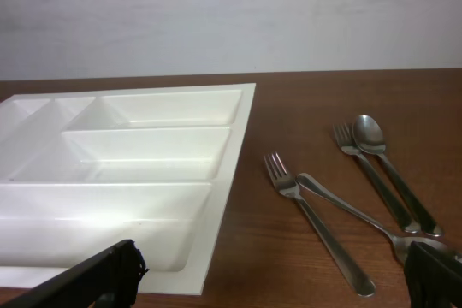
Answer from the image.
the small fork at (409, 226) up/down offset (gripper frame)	11.9 cm down
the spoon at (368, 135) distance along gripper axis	30.8 cm
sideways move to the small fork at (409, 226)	14.3 cm right
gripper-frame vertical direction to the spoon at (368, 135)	down
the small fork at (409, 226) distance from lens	28.9 cm
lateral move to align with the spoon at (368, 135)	13.9 cm right
